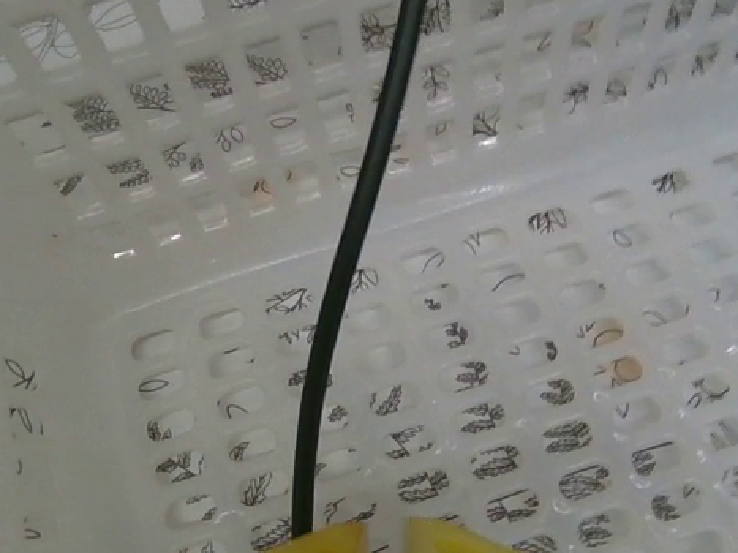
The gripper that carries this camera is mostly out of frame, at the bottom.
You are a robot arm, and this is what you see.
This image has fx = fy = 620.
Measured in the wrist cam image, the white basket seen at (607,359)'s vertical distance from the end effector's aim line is 0.7 cm up.
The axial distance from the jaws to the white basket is 4.7 cm.
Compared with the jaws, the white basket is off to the right.
